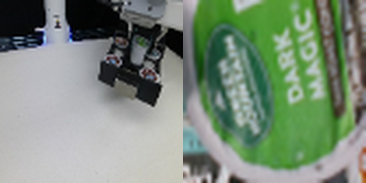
Camera distance of the kcup at (258, 75), in millimetres?
Answer:
93 mm
Distance of point (276, 47) from the lens, in millimetres?
Answer:
87 mm
Okay, point (318, 138) versus point (321, 5): which one's closer to the camera?
Answer:
Point (321, 5)
How far into the scene is point (360, 15), counting from the camera, in millimetres?
Answer:
85 mm
distance camera point (220, 125)
(in millimetres)
Answer:
105 mm
From this vantage point, how far off is point (212, 114), in millimetres?
Answer:
103 mm
Distance of the kcup at (258, 75) relative to point (360, 15), in millimetres?
Answer:
40 mm
If I'm looking through this camera, how far away is point (346, 68), in millimetres?
Answer:
93 mm
